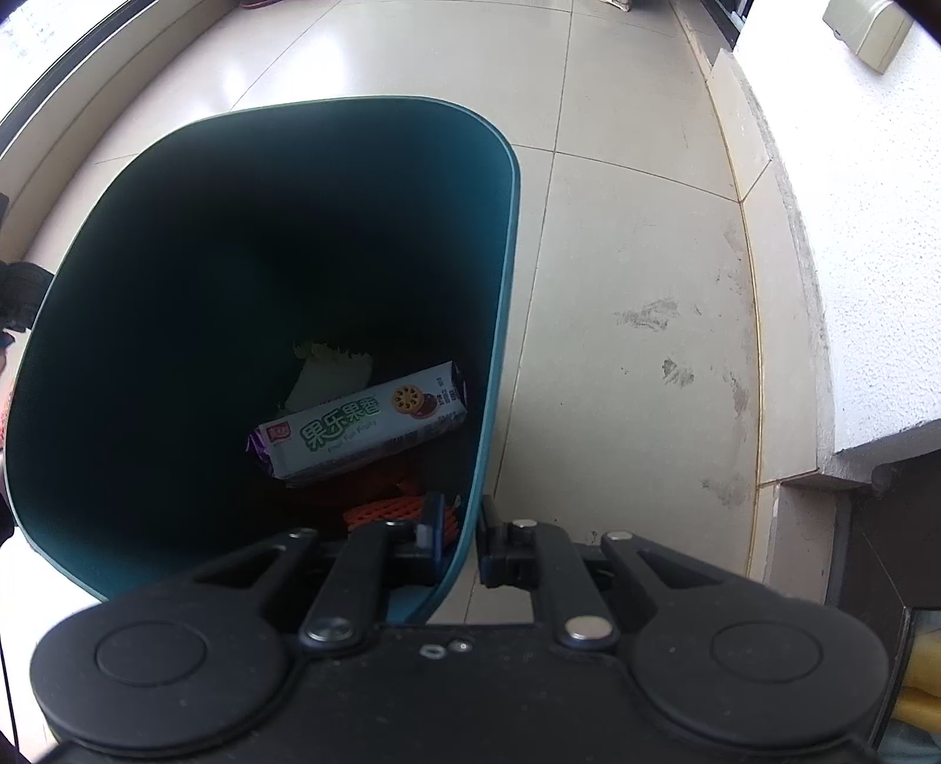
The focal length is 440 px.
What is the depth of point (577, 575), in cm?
7.2
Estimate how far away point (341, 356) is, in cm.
40.0
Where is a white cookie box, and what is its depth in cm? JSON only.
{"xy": [359, 426], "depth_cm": 32.9}
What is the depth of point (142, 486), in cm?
19.1
